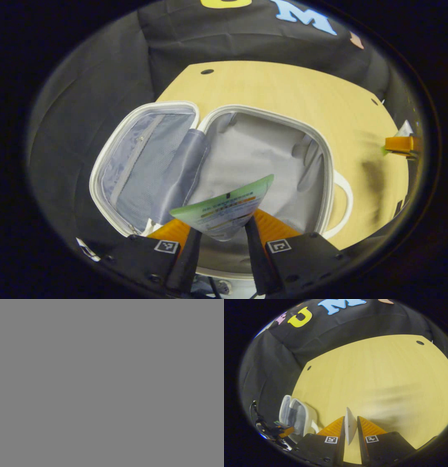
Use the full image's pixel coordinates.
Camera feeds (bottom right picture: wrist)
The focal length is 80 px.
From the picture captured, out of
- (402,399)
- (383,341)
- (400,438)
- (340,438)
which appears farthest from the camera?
(383,341)

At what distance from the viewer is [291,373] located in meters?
0.952

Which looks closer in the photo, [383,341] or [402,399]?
[402,399]

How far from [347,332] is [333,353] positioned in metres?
0.266

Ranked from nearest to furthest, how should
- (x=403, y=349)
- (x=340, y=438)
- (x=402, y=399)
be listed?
1. (x=340, y=438)
2. (x=402, y=399)
3. (x=403, y=349)

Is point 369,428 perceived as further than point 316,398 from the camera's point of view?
No

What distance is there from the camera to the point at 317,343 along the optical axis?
663mm

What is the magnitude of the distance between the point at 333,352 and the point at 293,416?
532 mm

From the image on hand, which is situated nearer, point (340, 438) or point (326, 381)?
point (340, 438)

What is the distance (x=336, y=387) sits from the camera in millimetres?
304

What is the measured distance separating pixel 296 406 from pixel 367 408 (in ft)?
1.229

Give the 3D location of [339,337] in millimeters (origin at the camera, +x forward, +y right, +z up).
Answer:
(562, 15, 450)

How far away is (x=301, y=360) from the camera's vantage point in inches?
37.97

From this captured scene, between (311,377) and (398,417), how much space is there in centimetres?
49.5

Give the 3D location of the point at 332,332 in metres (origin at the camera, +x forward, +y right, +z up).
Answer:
(0.533, -0.051, 0.495)

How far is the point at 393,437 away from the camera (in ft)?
0.146

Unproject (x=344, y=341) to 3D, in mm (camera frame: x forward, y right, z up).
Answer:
(587, 54, 416)

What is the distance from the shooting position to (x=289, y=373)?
0.930m

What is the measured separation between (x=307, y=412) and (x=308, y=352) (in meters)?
0.797

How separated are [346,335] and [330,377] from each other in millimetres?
471

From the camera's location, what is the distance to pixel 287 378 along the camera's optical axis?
91.8cm

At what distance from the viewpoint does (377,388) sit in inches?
8.10

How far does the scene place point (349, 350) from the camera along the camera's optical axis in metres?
0.403
